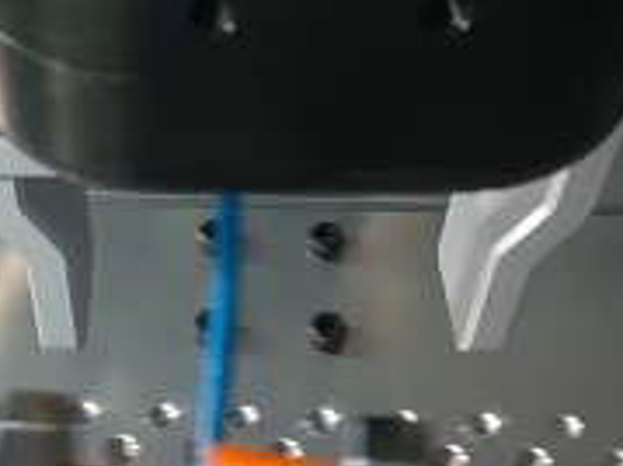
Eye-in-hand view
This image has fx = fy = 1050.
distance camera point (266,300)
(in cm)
28 cm
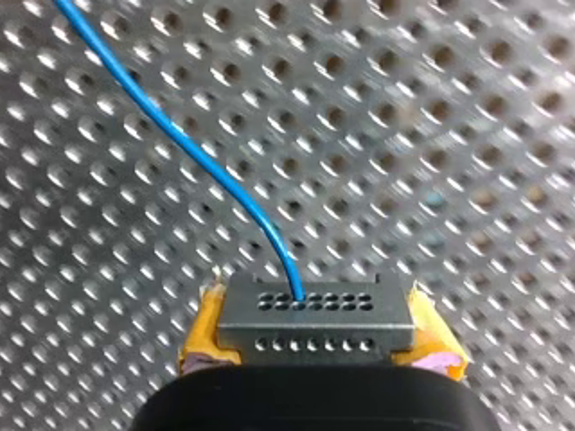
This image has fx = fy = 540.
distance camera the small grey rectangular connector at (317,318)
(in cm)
12 cm
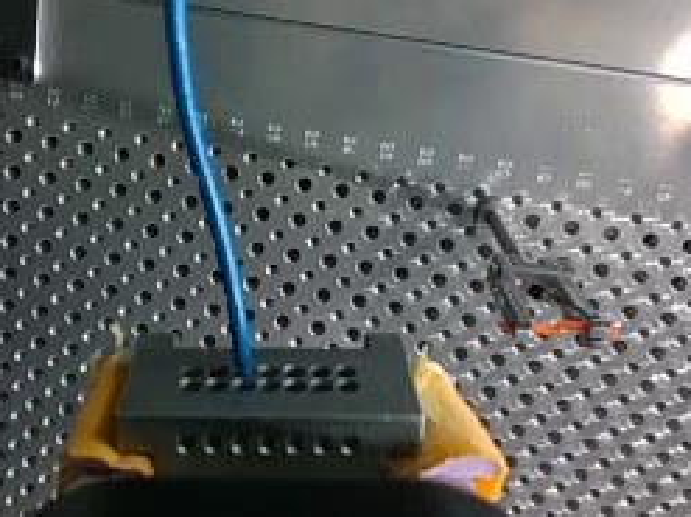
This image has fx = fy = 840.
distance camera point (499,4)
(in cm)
42 cm
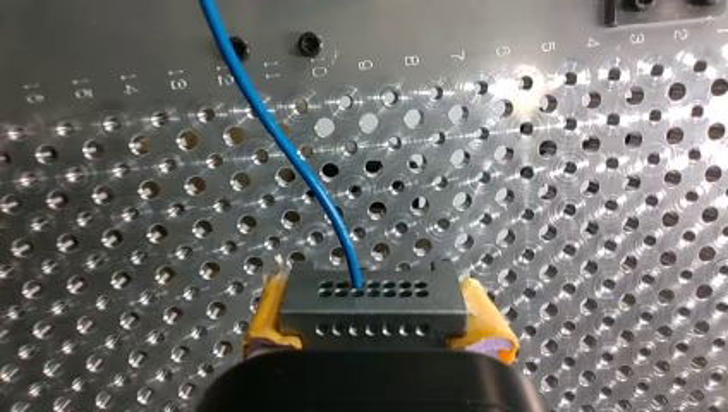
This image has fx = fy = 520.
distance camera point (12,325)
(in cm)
24 cm
